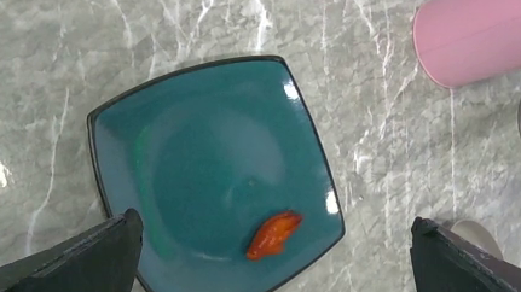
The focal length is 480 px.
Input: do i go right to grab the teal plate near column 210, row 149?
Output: No
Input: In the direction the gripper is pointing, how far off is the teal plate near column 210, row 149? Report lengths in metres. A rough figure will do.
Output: Approximately 0.16 metres
